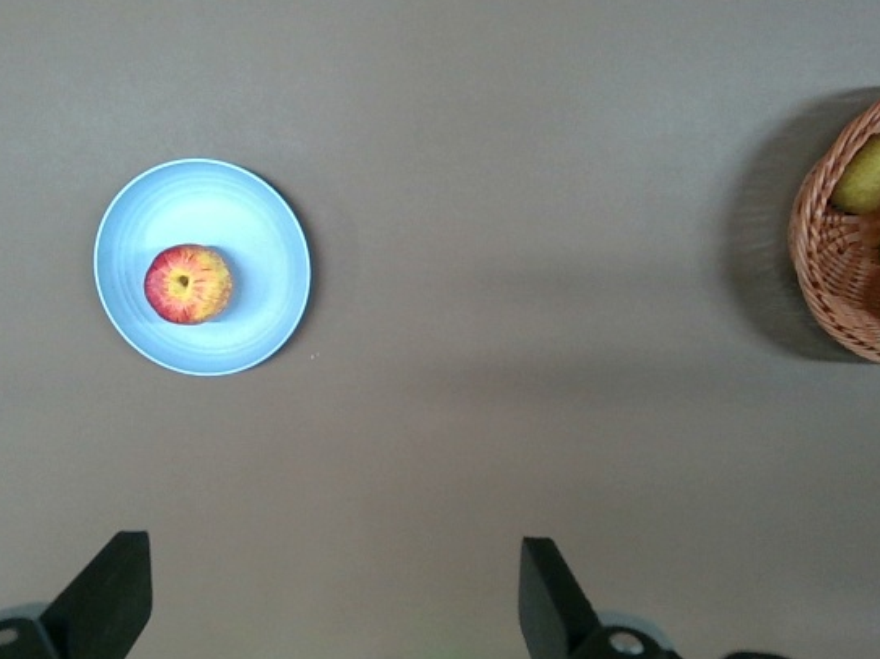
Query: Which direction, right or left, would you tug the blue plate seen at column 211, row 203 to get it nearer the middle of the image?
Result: Right
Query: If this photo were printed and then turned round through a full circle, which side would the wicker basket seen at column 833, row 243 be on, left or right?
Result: Right
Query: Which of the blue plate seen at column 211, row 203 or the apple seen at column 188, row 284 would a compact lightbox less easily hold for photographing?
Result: The blue plate
